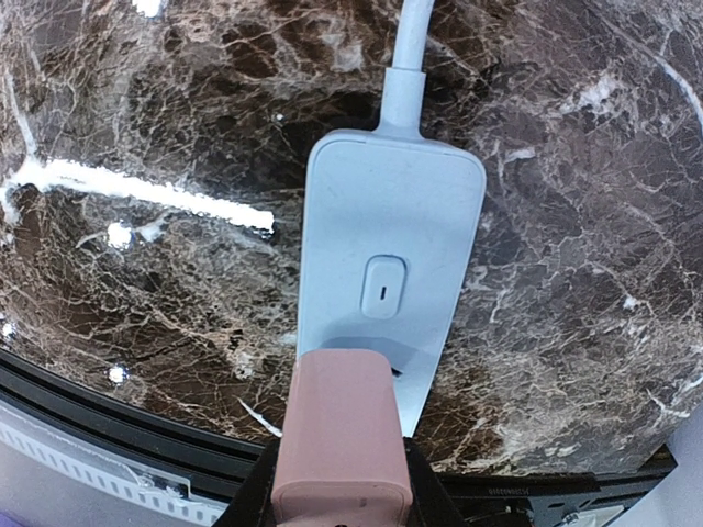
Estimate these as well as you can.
* **distance the pink plug located at (x=343, y=439) to the grey strip located at (x=390, y=276):** 43 millimetres
* **distance the spot at (x=358, y=194) to the spot at (x=186, y=49):** 70 millimetres
* **distance the spot at (x=560, y=485) to the spot at (x=272, y=83):** 294 millimetres
* **distance the spot at (x=200, y=157) to the spot at (x=280, y=366):** 86 millimetres
* **farther from viewpoint the pink plug located at (x=343, y=439) vs the grey strip located at (x=390, y=276):** The grey strip
* **farther target (the spot at (x=280, y=366), the spot at (x=560, y=485)):** The spot at (x=560, y=485)
* **the spot at (x=122, y=181) camera range:** 113 millimetres
